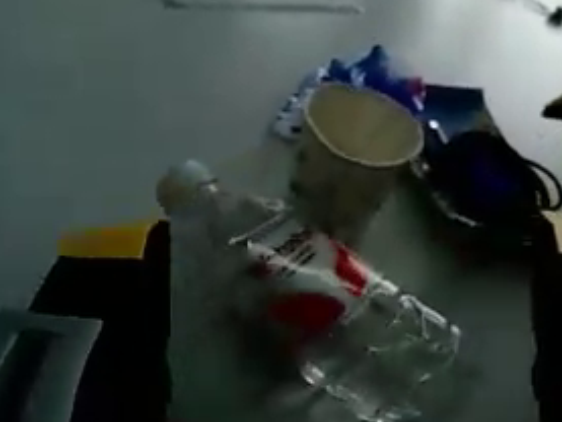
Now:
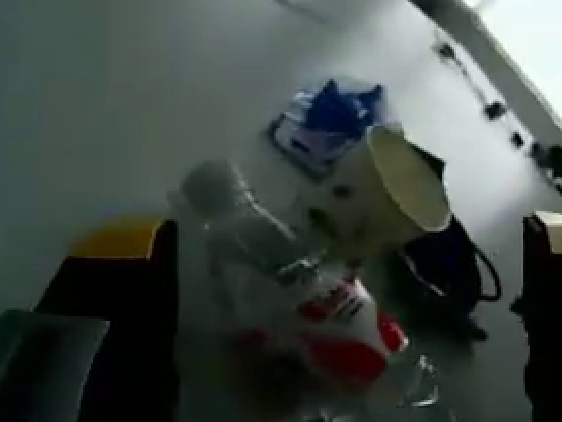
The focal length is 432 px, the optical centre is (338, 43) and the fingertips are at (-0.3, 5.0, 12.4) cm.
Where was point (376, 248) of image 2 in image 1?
[365, 198]
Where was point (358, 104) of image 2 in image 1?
[357, 71]
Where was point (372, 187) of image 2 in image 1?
[315, 144]
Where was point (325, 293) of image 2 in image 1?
[272, 251]
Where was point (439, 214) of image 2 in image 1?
[404, 146]
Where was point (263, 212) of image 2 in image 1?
[248, 196]
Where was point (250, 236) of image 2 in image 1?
[211, 219]
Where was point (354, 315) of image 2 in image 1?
[305, 267]
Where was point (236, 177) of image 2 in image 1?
[199, 173]
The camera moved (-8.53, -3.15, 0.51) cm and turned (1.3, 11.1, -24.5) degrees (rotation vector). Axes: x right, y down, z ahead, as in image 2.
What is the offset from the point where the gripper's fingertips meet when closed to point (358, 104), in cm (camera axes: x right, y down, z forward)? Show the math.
Match in image 1: (357, 71)
Lens distortion: small
With the camera's turn undone = (357, 71) rotated by (-1.3, -11.1, 24.5) degrees = (260, 69)
Disparity in x = 260 - 358 = -98 px
Pixels from centre = 260 - 338 = -78 px
Depth = (focal length · move right - pixels from centre · move ahead) / disparity = (432 · (-8.53) - (-78) · 0.51) / (-98) = (-3684.96 - (-39.78)) / (-98) = -3645.18 / (-98) = 37.2 cm
Right of the camera = (x - centre x) · depth / focal length = (358 - 338) · 37.2 / 432 = 1.7 cm
Down from the camera = (y - centre y) · depth / focal length = (104 - 43) · 37.2 / 432 = 5.3 cm
Offset = (right, down, depth) - fingertips = (1.7, 5.3, 37.2) - (-0.3, 5.0, 12.4) = (2.0, 0.3, 24.8) cm
Would closing now pinch that exact spot? no
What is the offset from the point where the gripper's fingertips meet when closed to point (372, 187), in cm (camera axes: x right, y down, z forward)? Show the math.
Match in image 1: (315, 144)
Lens distortion: small
With the camera's turn undone = (315, 144) rotated by (-1.3, -11.1, 24.5) degrees = (187, 121)
Disparity in x = 187 - 372 = -185 px
Pixels from centre = 187 - 338 = -151 px
Depth = (focal length · move right - pixels from centre · move ahead) / disparity = (432 · (-8.53) - (-151) · 0.51) / (-185) = (-3684.96 - (-77.01)) / (-185) = -3607.95 / (-185) = 19.5 cm
Right of the camera ≈ 1.6 cm
Down from the camera ≈ 6.8 cm
Offset = (right, down, depth) - fingertips = (1.6, 6.8, 19.5) - (-0.3, 5.0, 12.4) = (1.9, 1.8, 7.1) cm
Would closing now pinch that exact spot? no
